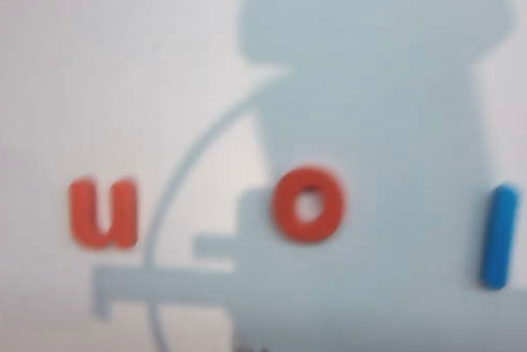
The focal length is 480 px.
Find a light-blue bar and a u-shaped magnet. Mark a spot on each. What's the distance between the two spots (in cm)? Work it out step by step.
Light-blue bar: at (499, 236), depth ≈ 15.2 cm
U-shaped magnet: at (83, 215), depth ≈ 16.6 cm
Offset in the image plane ≈ 13.8 cm
Depth offset = 16.6 − 15.2 = 1.4 cm
Straight-line distance = √(offset in the image plane² + depth offset²) = √(13.8² + 1.4²) = 13.9 cm
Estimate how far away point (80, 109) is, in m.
0.167
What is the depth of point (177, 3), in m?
0.160
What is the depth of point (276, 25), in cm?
15.7
